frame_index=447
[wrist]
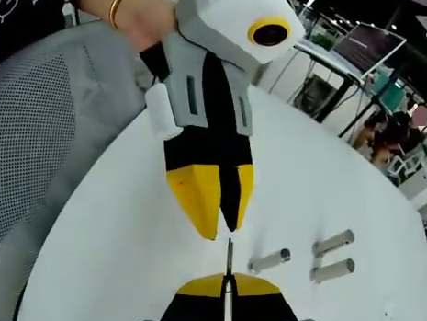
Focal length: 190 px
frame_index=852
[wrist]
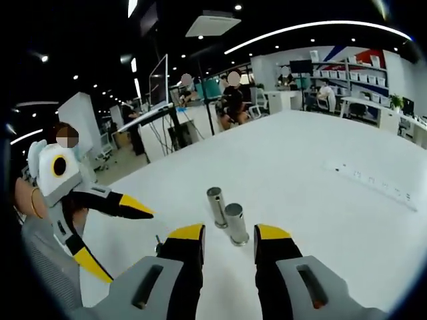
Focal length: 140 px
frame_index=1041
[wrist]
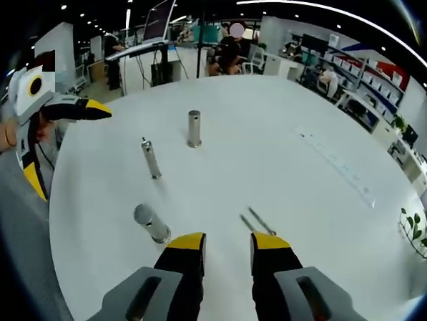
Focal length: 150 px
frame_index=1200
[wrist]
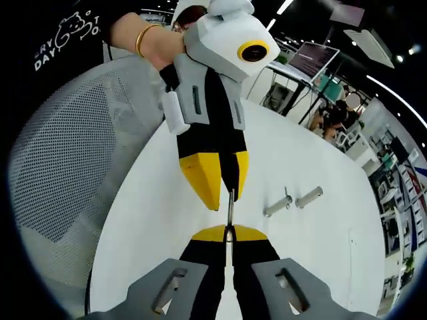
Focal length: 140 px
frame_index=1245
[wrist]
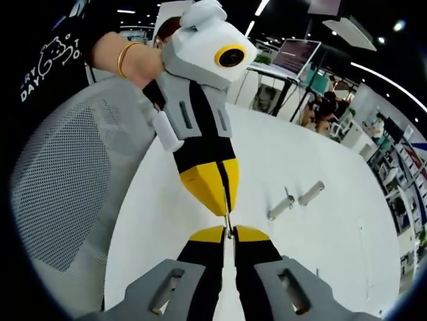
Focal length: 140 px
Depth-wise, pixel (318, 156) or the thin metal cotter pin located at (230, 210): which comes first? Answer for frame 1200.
The thin metal cotter pin located at (230, 210)
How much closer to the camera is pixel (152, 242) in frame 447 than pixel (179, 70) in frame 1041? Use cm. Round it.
160 centimeters
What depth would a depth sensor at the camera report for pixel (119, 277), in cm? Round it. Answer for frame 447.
15 centimeters
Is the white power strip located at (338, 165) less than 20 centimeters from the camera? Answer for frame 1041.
No
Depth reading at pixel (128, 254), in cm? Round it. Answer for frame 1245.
13 centimeters
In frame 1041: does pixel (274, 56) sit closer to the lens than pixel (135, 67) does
No
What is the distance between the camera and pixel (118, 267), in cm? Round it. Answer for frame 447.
16 centimeters
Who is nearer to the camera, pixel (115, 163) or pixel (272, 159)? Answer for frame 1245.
Pixel (115, 163)
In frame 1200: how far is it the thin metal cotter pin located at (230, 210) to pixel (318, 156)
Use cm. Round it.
45 centimeters
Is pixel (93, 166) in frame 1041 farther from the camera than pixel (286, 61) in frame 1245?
No
